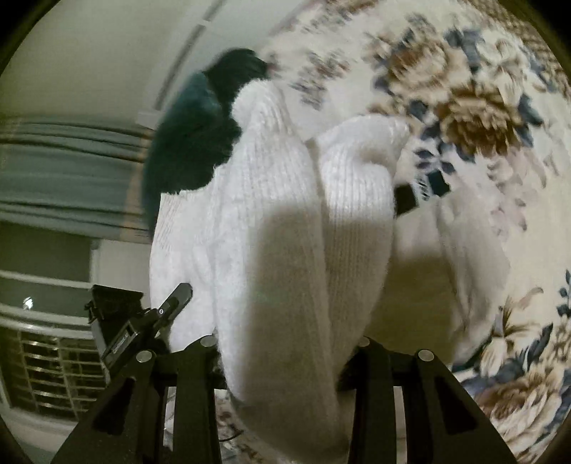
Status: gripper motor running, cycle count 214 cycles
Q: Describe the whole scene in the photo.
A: A bunched-up, off-white piece of fabric hangs in front of the camera between black gripper parts. Behind it lies a surface with a floral pattern in blue, brown and cream, along with some dark green fabric. The left side is darker and shows blurry, stripe-like shapes.
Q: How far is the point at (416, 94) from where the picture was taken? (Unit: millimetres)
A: 235 mm
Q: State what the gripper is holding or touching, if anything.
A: A bunched off-white cloth
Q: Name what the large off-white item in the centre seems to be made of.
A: Soft fabric
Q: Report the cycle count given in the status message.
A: 214 cycles
